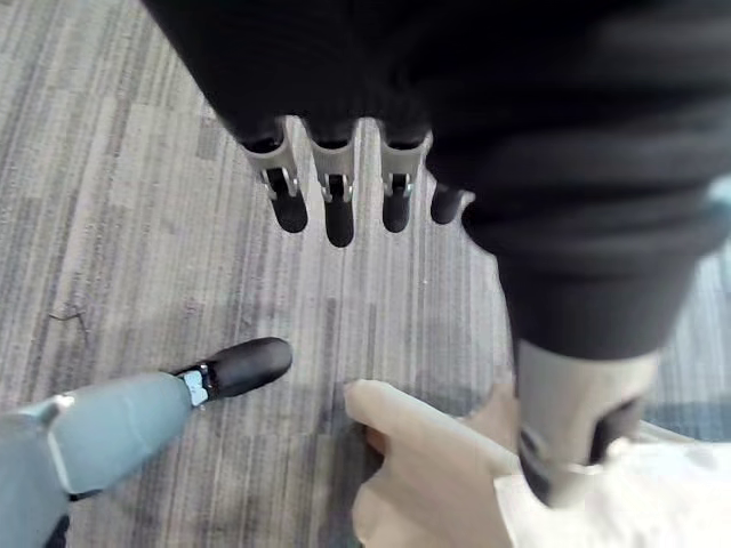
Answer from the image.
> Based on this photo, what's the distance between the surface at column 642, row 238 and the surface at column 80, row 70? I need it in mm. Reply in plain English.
737 millimeters or so.
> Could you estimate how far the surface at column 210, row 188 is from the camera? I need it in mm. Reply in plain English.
535 millimeters, roughly.
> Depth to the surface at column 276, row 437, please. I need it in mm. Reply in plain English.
The surface at column 276, row 437 sits about 499 millimeters away.
